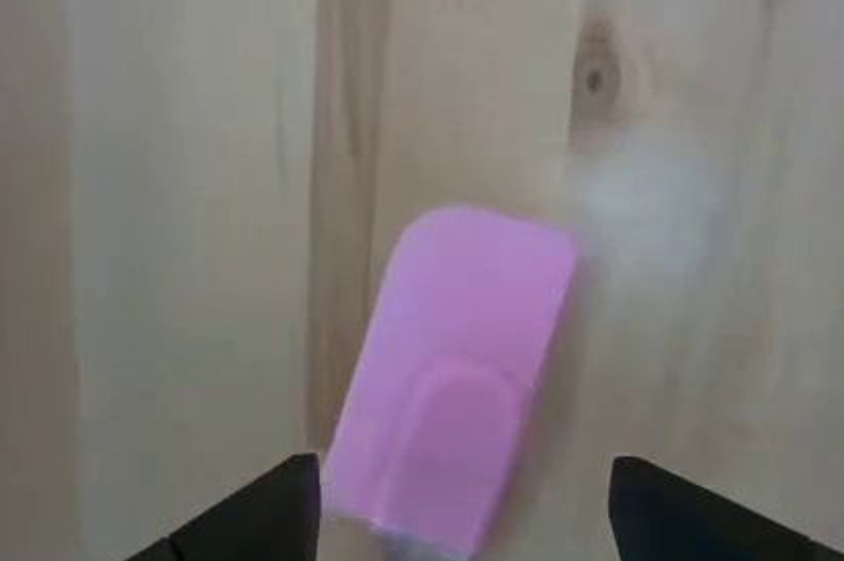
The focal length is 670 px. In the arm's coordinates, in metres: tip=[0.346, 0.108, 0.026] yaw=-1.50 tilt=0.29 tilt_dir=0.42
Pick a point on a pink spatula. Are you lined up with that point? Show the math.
Pink spatula: pixel (451, 373)
Spot straight below the gripper: (469, 464)
Gap right in the image ~ -0.004 m
Gap up in the image ~ 0.017 m
Image right, in the arm's axes = (cos(yaw), sin(yaw)) = (cos(-1.50), sin(-1.50)) = (0.071, -0.997)
Image up, in the arm's axes = (-sin(yaw), cos(yaw)) = (0.997, 0.071)
Move = gap right * image right + gap up * image up = -0.004 * (0.071, -0.997) + 0.017 * (0.997, 0.071) = (0.017, 0.005) m
Target = tip + move = (0.346, 0.108) + (0.017, 0.005) = (0.363, 0.113) m
Length of the move = sqrt(0.017**2 + 0.005**2) = 0.018 m
Lined up (within 0.02 m)? 0.018 < 0.02, so yes
